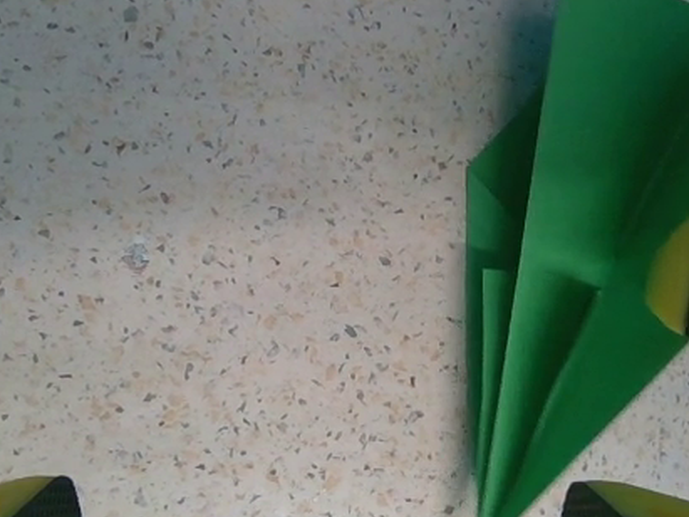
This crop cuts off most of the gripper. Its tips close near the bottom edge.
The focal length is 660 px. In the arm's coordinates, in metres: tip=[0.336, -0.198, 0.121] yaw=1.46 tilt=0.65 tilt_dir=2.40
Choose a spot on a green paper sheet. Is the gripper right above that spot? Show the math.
Green paper sheet: at (624, 146)
Spot straight below the gripper: (171, 402)
Gap right in the image ≈ 0.155 m
Gap up in the image ≈ 0.085 m
Image right, in the arm's axes = (cos(yaw), sin(yaw)) = (cos(1.46), sin(1.46)) = (0.111, 0.994)
Image up, in the arm's axes = (-sin(yaw), cos(yaw)) = (-0.994, 0.111)
Move = gap right × image right + gap up × image up = 0.155 × (0.111, 0.994) + 0.085 × (-0.994, 0.111) = (-0.067, 0.164) m
Goal = tip + move = (0.336, -0.198) + (-0.067, 0.164) = (0.269, -0.034) m
Length of the move = √((-0.067)² + 0.164²) = 0.177 m
Lined up (within 0.02 m)? 0.177 ≥ 0.02, so no
